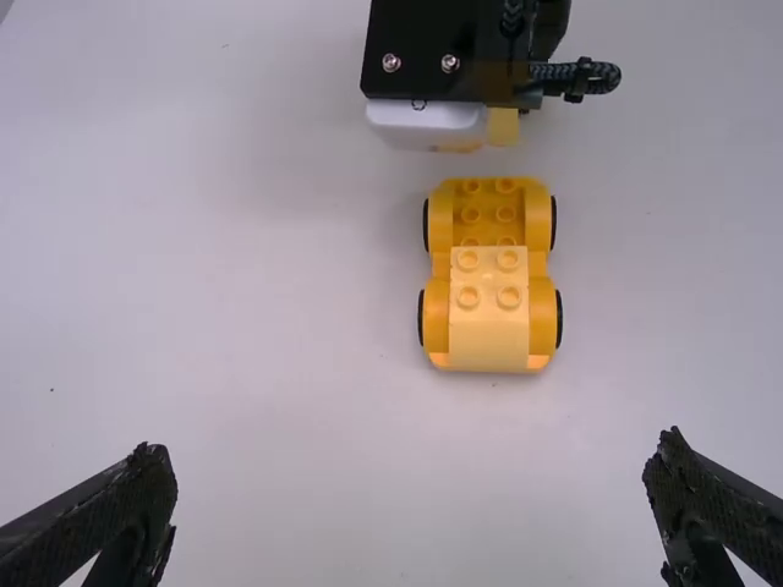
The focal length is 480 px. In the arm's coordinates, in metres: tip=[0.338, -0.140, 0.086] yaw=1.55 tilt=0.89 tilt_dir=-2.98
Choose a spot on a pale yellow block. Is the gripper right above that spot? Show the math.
Pale yellow block: pixel (489, 332)
Going straight down, the gripper lands at: (466, 489)
Offset right in the picture ≈ 0.016 m
Offset up in the picture ≈ 0.057 m
Picture right, in the arm's axes = (cos(yaw), sin(yaw)) = (cos(1.55), sin(1.55)) = (0.021, 1.000)
Picture up, in the arm's axes = (-sin(yaw), cos(yaw)) = (-1.000, 0.021)
Move = offset right · picture right + offset up · picture up = 0.016 · (0.021, 1.000) + 0.057 · (-1.000, 0.021) = (-0.057, 0.017) m
New position = tip + move = (0.338, -0.140) + (-0.057, 0.017) = (0.281, -0.123) m
Length of the move = √((-0.057)² + 0.017²) = 0.059 m
Lined up (within 0.02 m)? 0.059 ≥ 0.02, so no
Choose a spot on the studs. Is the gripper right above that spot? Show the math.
Studs: pixel (504, 217)
Going straight down, the gripper lands at: (466, 489)
Offset right in the picture ≈ 0.027 m
Offset up in the picture ≈ 0.118 m
Picture right, in the arm's axes = (cos(yaw), sin(yaw)) = (cos(1.55), sin(1.55)) = (0.021, 1.000)
Picture up, in the arm's axes = (-sin(yaw), cos(yaw)) = (-1.000, 0.021)
Move = offset right · picture right + offset up · picture up = 0.027 · (0.021, 1.000) + 0.118 · (-1.000, 0.021) = (-0.117, 0.029) m
New position = tip + move = (0.338, -0.140) + (-0.117, 0.029) = (0.221, -0.111) m
Length of the move = √((-0.117)² + 0.029²) = 0.121 m
Lined up (within 0.02 m)? 0.121 ≥ 0.02, so no
